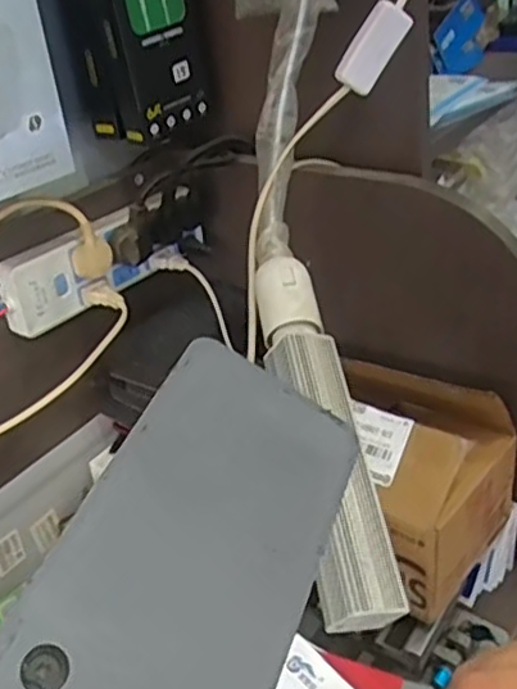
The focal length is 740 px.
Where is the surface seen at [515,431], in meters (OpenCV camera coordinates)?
(0.234, 0.079, 0.676)

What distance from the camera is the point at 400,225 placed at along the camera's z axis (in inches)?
24.93

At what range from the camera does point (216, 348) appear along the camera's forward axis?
27.7 centimetres

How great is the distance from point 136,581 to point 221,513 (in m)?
0.03

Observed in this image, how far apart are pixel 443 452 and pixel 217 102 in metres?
0.39

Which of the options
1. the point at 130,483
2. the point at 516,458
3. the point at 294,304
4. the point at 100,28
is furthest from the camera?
the point at 516,458

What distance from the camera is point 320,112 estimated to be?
51.3 cm

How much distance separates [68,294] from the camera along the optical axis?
2.214ft

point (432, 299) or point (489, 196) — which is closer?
point (432, 299)

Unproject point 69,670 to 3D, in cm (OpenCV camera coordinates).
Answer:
(-4.8, 8.3, 20.1)

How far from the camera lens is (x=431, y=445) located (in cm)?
61.3

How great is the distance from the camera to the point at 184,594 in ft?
0.73

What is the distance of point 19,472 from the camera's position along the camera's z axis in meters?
0.73

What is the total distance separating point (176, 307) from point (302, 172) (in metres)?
0.20

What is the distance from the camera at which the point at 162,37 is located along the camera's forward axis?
0.64 meters

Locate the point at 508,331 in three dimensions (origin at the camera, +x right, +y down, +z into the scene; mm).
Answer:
(218, -11, 640)

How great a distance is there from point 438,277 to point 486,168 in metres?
0.43

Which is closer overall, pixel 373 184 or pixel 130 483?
pixel 130 483

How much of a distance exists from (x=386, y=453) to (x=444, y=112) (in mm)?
314

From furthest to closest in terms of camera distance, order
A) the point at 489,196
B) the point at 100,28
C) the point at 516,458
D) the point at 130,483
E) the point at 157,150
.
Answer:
1. the point at 489,196
2. the point at 157,150
3. the point at 516,458
4. the point at 100,28
5. the point at 130,483

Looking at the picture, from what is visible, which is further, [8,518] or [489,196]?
[489,196]

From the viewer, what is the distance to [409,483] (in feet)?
2.00

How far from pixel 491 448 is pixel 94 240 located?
39.8 centimetres
